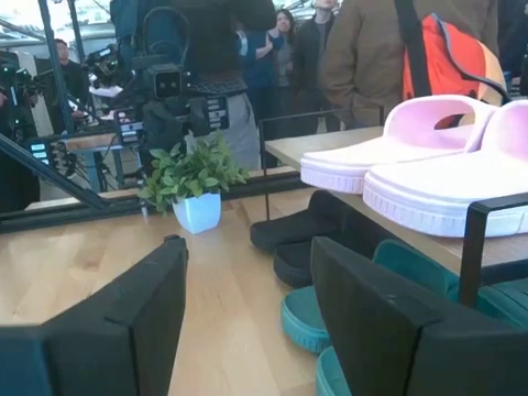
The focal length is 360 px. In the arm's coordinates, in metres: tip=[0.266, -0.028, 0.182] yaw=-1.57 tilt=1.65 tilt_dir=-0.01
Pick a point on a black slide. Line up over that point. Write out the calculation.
Black slide: at (315, 221)
Where the gripper would land: below the picture
Gap right in the picture ≈ 0.112 m
Gap up in the picture ≈ 0.389 m
Picture right, in the arm's axes = (cos(yaw), sin(yaw)) = (cos(-1.57), sin(-1.57)) = (0.001, -1.000)
Picture up, in the arm's axes = (-sin(yaw), cos(yaw)) = (1.000, 0.001)
Move = gap right × picture right + gap up × picture up = 0.112 × (0.001, -1.000) + 0.389 × (1.000, 0.001) = (0.389, -0.112) m
New position = tip + move = (0.266, -0.028) + (0.389, -0.112) = (0.655, -0.140) m
Length of the move = √(0.389² + (-0.112)²) = 0.405 m
Already lined up (within 0.02 m)? 0.405 ≥ 0.02, so no
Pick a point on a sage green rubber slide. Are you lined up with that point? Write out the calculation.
Sage green rubber slide: at (327, 375)
Where the gripper would land: below the picture
Gap right in the picture ≈ 0.055 m
Gap up in the picture ≈ 0.125 m
Picture right, in the arm's axes = (cos(yaw), sin(yaw)) = (cos(-1.57), sin(-1.57)) = (0.001, -1.000)
Picture up, in the arm's axes = (-sin(yaw), cos(yaw)) = (1.000, 0.001)
Move = gap right × picture right + gap up × picture up = 0.055 × (0.001, -1.000) + 0.125 × (1.000, 0.001) = (0.125, -0.055) m
New position = tip + move = (0.266, -0.028) + (0.125, -0.055) = (0.391, -0.083) m
Length of the move = √(0.125² + (-0.055)²) = 0.137 m
Lined up (within 0.02 m)? 0.137 ≥ 0.02, so no
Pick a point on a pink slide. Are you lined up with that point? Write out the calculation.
Pink slide: at (410, 142)
Where the gripper would land: below the picture
Gap right in the picture ≈ 0.177 m
Gap up in the picture ≈ 0.251 m
Picture right, in the arm's axes = (cos(yaw), sin(yaw)) = (cos(-1.57), sin(-1.57)) = (0.001, -1.000)
Picture up, in the arm's axes = (-sin(yaw), cos(yaw)) = (1.000, 0.001)
Move = gap right × picture right + gap up × picture up = 0.177 × (0.001, -1.000) + 0.251 × (1.000, 0.001) = (0.251, -0.177) m
New position = tip + move = (0.266, -0.028) + (0.251, -0.177) = (0.517, -0.205) m
Length of the move = √(0.251² + (-0.177)²) = 0.307 m
Lined up (within 0.02 m)? 0.307 ≥ 0.02, so no
